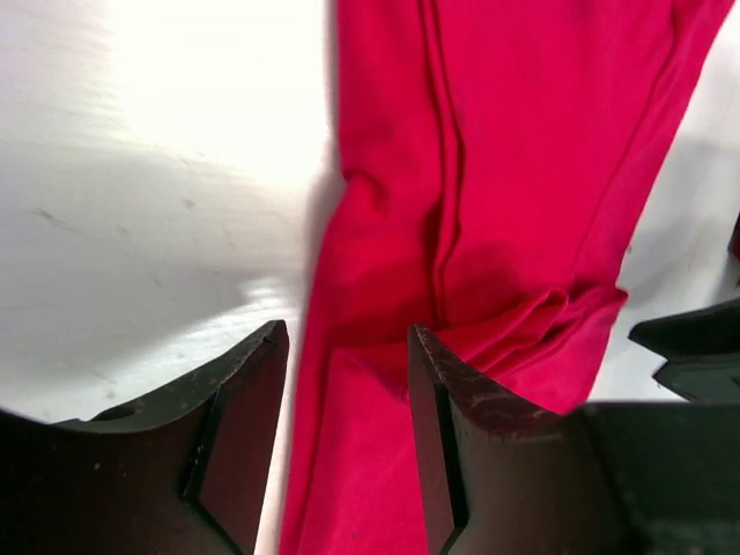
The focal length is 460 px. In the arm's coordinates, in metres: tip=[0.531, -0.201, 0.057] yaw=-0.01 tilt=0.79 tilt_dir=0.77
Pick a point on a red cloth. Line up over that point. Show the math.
Red cloth: at (507, 127)
Where the gripper would land: (305, 305)
Gap right in the image ≈ 0.092 m
Gap up in the image ≈ 0.062 m
Image right, in the arm's axes = (cos(yaw), sin(yaw)) = (cos(-0.01), sin(-0.01)) = (1.000, -0.010)
Image up, in the arm's axes = (-sin(yaw), cos(yaw)) = (0.010, 1.000)
Move = gap right × image right + gap up × image up = 0.092 × (1.000, -0.010) + 0.062 × (0.010, 1.000) = (0.093, 0.061) m
New position = tip + move = (0.531, -0.201) + (0.093, 0.061) = (0.624, -0.140) m
Distance to move = √(0.093² + 0.061²) = 0.111 m
Lined up before the move (within 0.02 m)? 0.111 ≥ 0.02, so no
